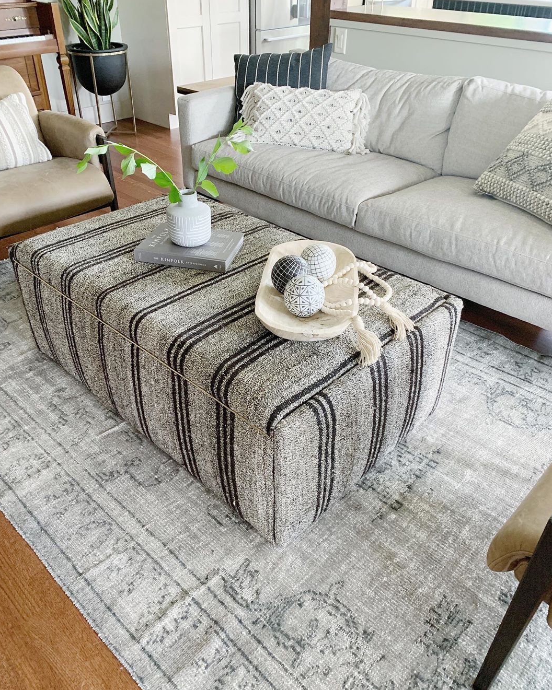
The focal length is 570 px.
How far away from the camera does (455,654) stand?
115 centimetres

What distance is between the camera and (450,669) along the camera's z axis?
112 centimetres

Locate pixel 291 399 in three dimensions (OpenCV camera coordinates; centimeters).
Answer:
(3, 11, 118)

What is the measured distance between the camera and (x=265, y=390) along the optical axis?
1194mm

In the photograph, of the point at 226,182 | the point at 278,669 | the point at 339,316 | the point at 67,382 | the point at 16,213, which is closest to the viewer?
the point at 278,669

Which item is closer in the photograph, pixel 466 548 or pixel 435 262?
pixel 466 548

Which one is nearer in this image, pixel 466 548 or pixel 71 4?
pixel 466 548

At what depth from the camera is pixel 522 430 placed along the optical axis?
171 centimetres

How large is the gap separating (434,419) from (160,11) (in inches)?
150

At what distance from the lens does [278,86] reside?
2.73 m

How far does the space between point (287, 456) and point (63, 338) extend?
3.07 ft

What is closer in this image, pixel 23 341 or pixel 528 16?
pixel 23 341

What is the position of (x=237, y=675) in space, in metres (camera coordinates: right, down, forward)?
(-0.08, 0.65, 1.12)

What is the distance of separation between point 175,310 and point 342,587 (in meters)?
0.77

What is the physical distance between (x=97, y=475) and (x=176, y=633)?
0.52m

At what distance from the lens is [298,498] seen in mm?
1281

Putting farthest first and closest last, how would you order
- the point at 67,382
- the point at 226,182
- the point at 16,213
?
1. the point at 226,182
2. the point at 16,213
3. the point at 67,382

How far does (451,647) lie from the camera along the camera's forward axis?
1160mm

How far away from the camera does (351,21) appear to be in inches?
126

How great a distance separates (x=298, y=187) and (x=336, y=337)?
1.24 m

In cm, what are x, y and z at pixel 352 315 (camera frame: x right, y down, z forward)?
(18, -7, 133)

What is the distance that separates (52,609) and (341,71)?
8.69 ft

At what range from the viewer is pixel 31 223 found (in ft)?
7.78
